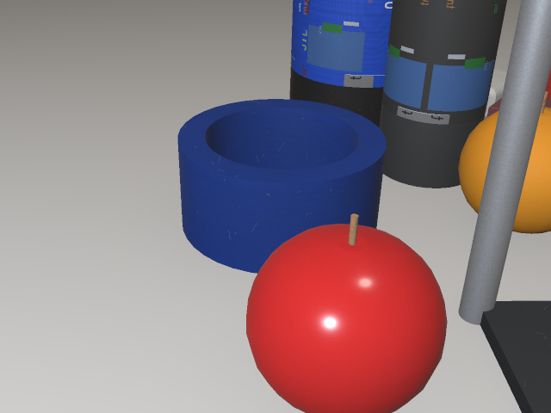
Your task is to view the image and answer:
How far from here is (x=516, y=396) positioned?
0.784ft

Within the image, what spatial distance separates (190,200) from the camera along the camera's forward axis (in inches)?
12.22

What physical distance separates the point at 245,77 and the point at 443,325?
376mm

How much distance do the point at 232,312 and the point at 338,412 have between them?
86mm

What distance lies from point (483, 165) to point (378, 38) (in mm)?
121

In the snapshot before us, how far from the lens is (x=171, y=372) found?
248 mm

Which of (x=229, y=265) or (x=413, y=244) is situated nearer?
(x=229, y=265)

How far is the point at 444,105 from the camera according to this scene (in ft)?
1.172

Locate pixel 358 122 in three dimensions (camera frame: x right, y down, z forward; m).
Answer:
(0.043, -0.044, 0.341)

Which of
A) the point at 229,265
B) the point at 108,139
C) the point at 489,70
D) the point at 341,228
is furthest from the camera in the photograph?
the point at 108,139

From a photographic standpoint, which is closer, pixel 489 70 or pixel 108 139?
pixel 489 70

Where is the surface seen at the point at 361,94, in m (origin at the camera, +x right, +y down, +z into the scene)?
(0.054, -0.071, 0.415)

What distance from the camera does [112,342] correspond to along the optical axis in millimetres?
261

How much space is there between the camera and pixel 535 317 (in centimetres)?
26.9

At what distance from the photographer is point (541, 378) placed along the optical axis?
0.239 m

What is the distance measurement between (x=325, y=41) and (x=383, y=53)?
0.037m

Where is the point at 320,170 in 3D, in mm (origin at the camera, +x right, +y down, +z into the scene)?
(20, -16, 291)

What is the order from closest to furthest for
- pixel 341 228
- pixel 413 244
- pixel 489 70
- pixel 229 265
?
pixel 341 228
pixel 229 265
pixel 413 244
pixel 489 70

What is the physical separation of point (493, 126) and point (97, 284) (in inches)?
7.96

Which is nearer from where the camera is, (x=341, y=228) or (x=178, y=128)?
(x=341, y=228)

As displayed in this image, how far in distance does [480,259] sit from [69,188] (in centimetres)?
22.9

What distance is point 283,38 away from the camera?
65.6 cm

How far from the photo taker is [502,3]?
0.340m
